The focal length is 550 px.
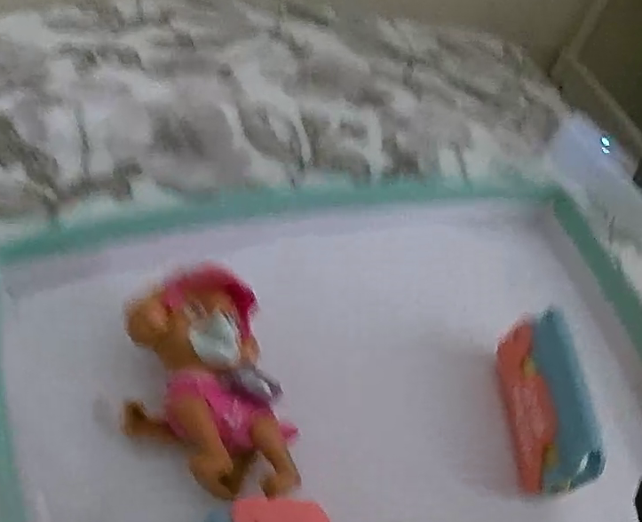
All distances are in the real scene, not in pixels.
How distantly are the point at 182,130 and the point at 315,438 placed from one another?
17.2cm

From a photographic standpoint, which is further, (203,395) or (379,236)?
(379,236)

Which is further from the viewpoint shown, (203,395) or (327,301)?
(327,301)

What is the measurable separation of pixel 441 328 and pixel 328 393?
66mm

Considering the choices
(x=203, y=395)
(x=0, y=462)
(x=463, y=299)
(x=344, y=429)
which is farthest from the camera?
(x=463, y=299)

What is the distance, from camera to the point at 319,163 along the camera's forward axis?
0.958ft

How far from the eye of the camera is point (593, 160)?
353mm

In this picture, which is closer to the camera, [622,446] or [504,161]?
[622,446]

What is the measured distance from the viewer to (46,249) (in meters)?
0.188

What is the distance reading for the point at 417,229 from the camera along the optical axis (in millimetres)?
273

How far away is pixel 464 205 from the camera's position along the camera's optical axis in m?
0.277

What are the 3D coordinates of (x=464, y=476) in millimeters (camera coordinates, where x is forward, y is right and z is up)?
(195, 58, -80)

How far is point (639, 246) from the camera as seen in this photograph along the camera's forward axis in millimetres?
350

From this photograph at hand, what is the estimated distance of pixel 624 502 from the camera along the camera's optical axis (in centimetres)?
20.9

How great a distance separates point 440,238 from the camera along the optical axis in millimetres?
275

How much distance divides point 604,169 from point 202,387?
1.061ft

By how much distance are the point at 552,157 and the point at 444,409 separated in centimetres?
24.7

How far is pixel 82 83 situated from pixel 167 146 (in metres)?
0.084

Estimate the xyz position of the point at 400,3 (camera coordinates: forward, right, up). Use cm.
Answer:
(49.0, 8.2, 25.5)

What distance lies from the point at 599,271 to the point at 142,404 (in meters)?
0.243

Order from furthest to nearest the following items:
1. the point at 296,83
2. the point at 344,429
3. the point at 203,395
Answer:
1. the point at 296,83
2. the point at 344,429
3. the point at 203,395

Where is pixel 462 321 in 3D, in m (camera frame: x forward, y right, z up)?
(0.244, 0.065, -0.026)

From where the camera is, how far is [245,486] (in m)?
0.167
